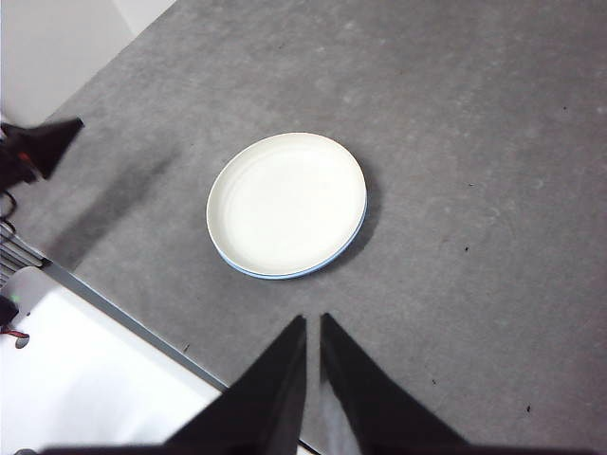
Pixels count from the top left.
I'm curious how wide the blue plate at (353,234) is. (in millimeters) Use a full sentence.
The breadth of the blue plate at (353,234) is about 202 millimeters.
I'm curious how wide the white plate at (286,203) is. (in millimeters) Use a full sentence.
The breadth of the white plate at (286,203) is about 202 millimeters.
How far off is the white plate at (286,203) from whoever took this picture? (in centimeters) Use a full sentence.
The white plate at (286,203) is at a depth of 54.8 centimeters.
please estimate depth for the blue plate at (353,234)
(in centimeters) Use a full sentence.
Along the camera's viewing axis, the blue plate at (353,234) is 48.3 centimeters out.
